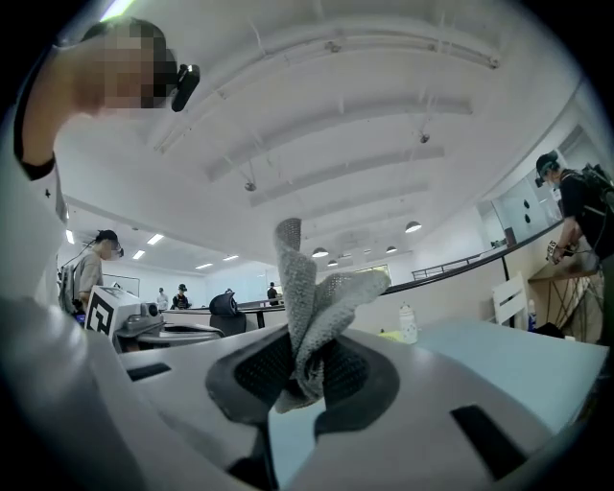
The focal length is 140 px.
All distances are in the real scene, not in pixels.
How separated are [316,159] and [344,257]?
472.6cm

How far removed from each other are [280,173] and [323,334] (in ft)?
11.398

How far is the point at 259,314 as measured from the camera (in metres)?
0.949

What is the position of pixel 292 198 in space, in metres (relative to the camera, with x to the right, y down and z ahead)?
(-0.437, -1.423, 3.890)

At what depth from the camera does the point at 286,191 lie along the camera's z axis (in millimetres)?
3487

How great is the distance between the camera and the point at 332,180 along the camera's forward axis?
3451 millimetres

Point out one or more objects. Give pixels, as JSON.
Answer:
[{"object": "grey cloth", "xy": [312, 287]}]

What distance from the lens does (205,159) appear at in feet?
6.668

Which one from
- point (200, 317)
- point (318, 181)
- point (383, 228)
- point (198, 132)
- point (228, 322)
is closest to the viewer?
point (228, 322)

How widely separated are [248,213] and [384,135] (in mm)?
3798

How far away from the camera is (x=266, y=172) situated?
2794mm

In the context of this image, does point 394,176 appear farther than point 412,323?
Yes

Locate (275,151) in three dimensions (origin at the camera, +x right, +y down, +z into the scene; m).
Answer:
(-0.608, -1.866, 2.412)

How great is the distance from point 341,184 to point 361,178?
0.565 meters

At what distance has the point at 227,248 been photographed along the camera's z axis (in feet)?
10.469

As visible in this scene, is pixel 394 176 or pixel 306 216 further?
pixel 306 216

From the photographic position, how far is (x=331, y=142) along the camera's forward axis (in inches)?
95.71

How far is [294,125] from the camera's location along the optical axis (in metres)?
1.936
